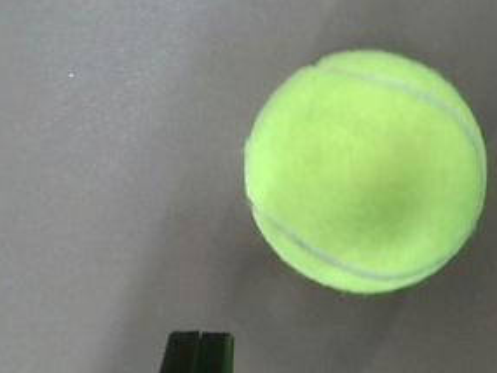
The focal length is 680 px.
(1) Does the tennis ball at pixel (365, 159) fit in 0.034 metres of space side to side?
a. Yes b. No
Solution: b
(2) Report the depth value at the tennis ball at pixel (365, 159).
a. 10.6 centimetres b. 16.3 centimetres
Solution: b
